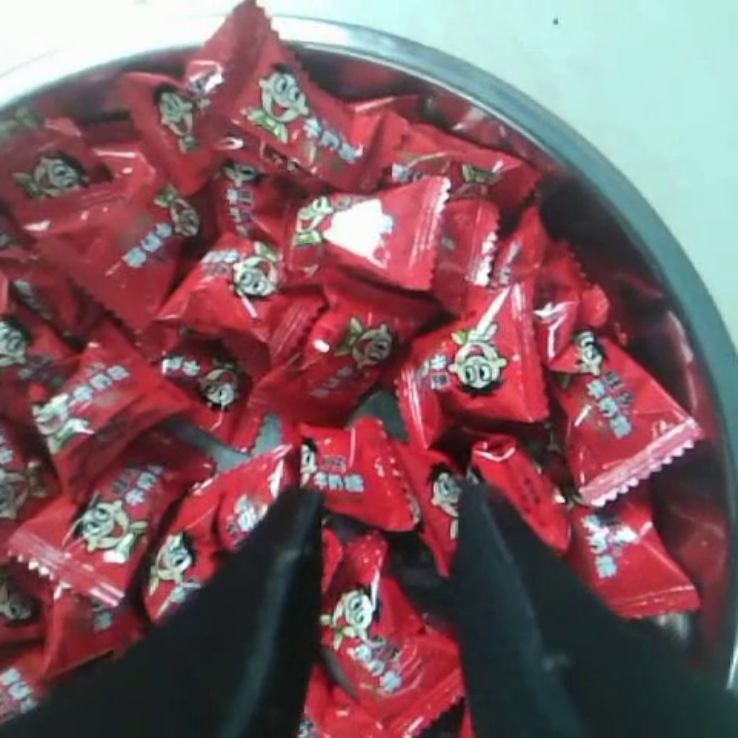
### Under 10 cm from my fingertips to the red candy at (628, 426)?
yes

